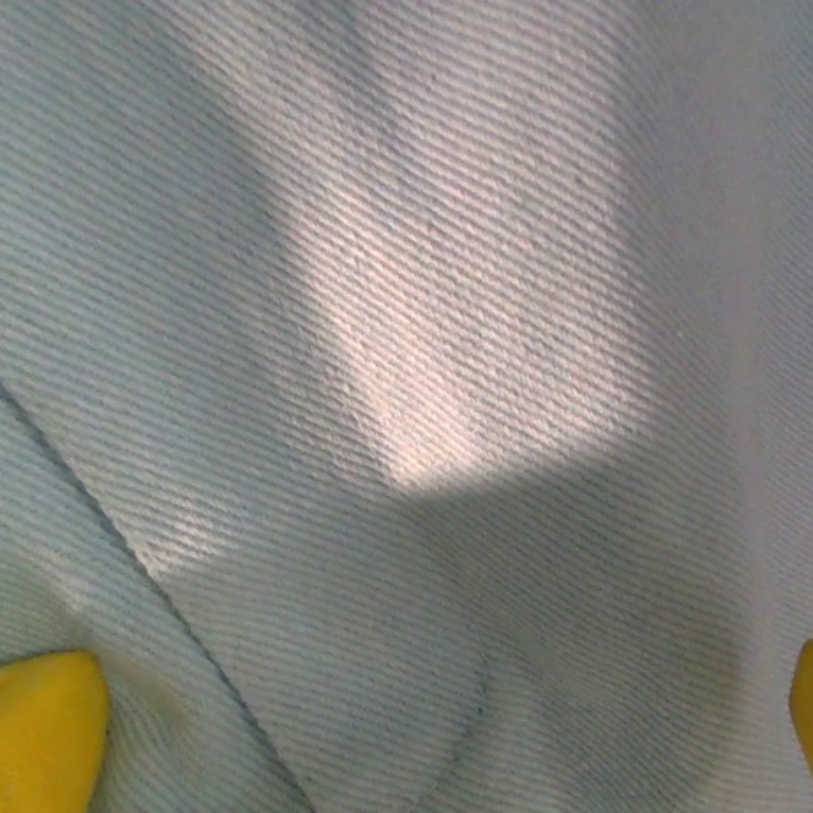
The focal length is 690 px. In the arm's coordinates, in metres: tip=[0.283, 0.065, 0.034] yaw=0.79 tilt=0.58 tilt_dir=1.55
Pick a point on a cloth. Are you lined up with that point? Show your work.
Cloth: pixel (302, 380)
Where the gripper would land: (416, 660)
Error right in the picture ≈ -0.017 m
Error up in the picture ≈ 0.041 m
Picture right, in the arm's axes = (cos(yaw), sin(yaw)) = (cos(0.79), sin(0.79)) = (0.704, 0.710)
Picture up, in the arm's axes = (-sin(yaw), cos(yaw)) = (-0.710, 0.704)
Move = error right * picture right + error up * picture up = -0.017 * (0.704, 0.710) + 0.041 * (-0.710, 0.704) = (-0.041, 0.017) m
New position = tip + move = (0.283, 0.065) + (-0.041, 0.017) = (0.242, 0.082) m
Length of the move = sqrt((-0.041)^2 + 0.017^2) = 0.044 m
Lined up (within 0.02 m)? 0.044 >= 0.02, so no
